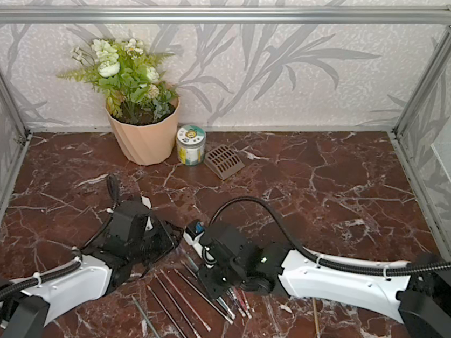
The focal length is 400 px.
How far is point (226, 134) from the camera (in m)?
1.227
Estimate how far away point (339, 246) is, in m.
0.981
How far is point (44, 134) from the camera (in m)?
1.246
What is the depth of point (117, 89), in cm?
99.7
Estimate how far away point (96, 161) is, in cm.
115.9
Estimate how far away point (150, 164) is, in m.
1.139
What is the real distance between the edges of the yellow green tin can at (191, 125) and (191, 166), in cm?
11.5
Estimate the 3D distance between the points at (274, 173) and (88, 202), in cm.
52.4
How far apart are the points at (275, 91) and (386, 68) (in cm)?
30.6
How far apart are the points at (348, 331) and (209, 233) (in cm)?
42.0
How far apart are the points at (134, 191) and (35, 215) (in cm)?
26.4
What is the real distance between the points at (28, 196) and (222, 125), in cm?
61.0
